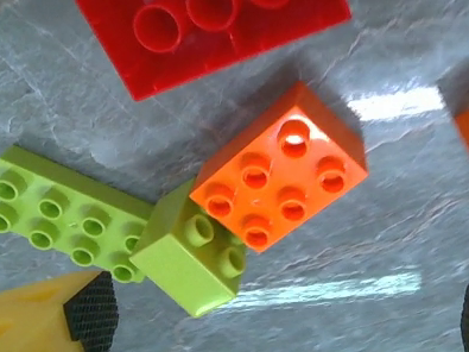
Is the list [the small green brick at (190, 250), the orange brick at (280, 169)] already sorted by image x from smallest to largest, with x growing rightward?
[A] no [B] yes
B
A crop window is centered on the small green brick at (190, 250). To re-center it on the orange brick at (280, 169), which way should it slide, left or right?
[A] left [B] right
B
